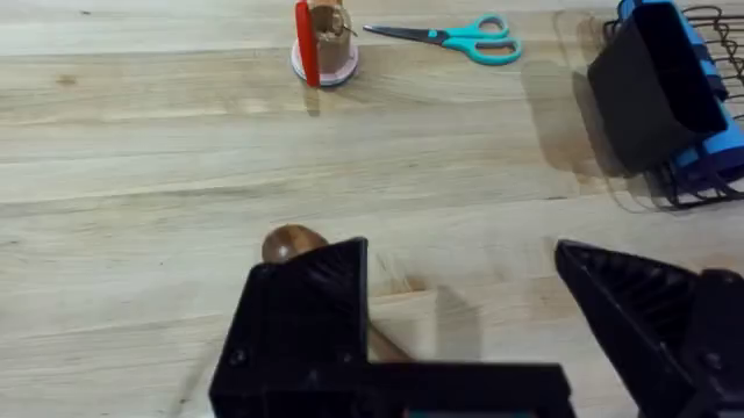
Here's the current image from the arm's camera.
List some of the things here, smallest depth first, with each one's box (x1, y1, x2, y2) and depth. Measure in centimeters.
1. red marker: [295, 0, 320, 87], 40.7 cm
2. wooden spoon: [262, 224, 413, 362], 42.1 cm
3. black plastic container: [588, 2, 727, 174], 42.6 cm
4. blue object: [617, 0, 744, 192], 44.4 cm
5. teal scissors: [364, 14, 522, 65], 55.5 cm

